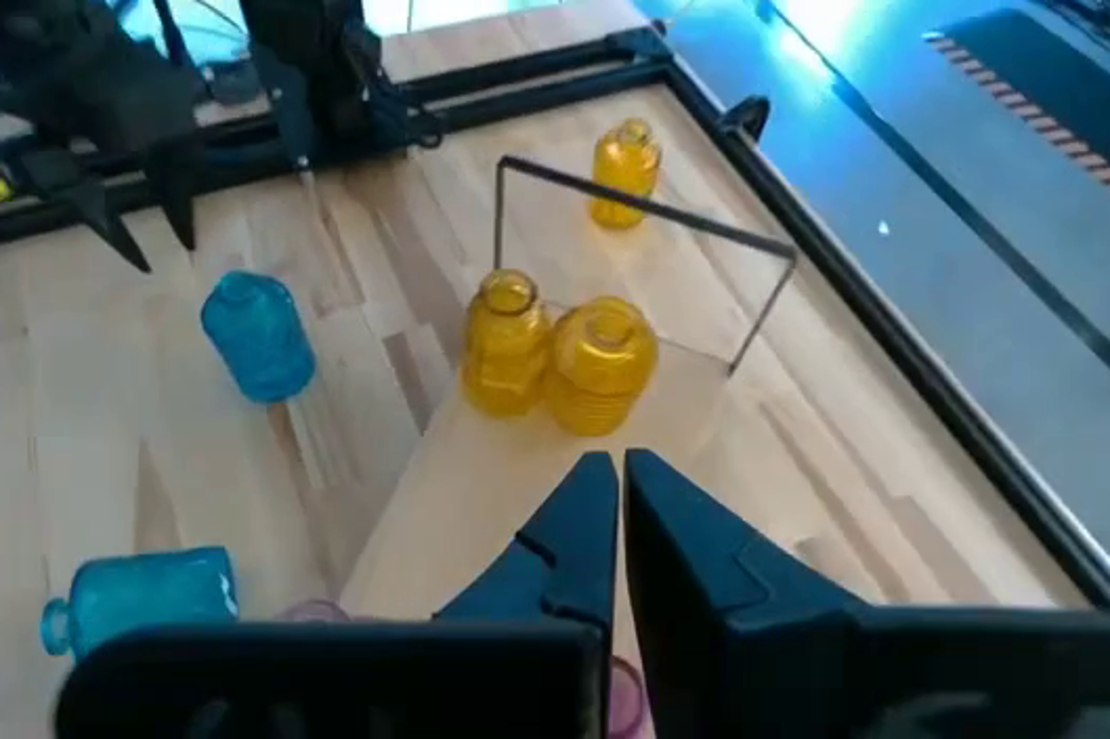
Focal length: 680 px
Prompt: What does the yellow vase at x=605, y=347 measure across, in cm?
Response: It's about 6.5 centimetres across.

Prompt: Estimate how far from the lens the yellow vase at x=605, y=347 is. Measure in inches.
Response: 16.6 inches or so.

